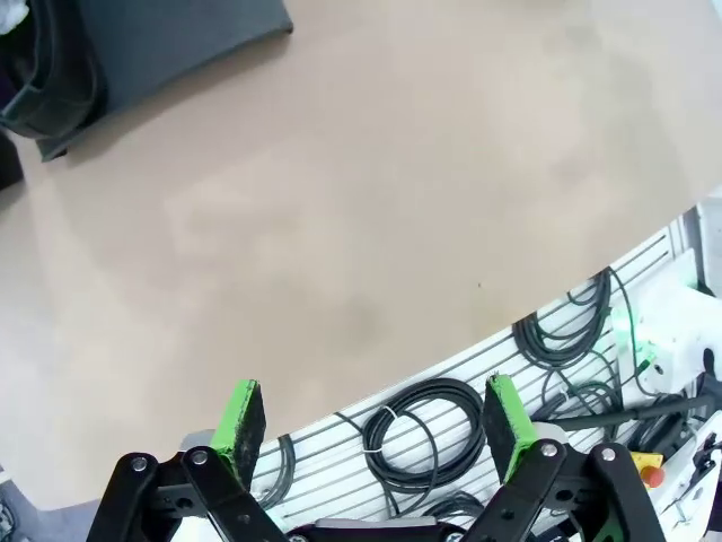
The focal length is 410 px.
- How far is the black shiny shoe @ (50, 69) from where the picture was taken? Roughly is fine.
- 6in
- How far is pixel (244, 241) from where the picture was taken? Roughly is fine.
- 13in
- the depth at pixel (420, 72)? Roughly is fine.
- 13in
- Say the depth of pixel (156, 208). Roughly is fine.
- 12in
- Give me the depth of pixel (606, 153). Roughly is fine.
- 14in
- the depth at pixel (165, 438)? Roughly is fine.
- 13in
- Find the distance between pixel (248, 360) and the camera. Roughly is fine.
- 13in
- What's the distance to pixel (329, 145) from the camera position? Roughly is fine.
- 13in
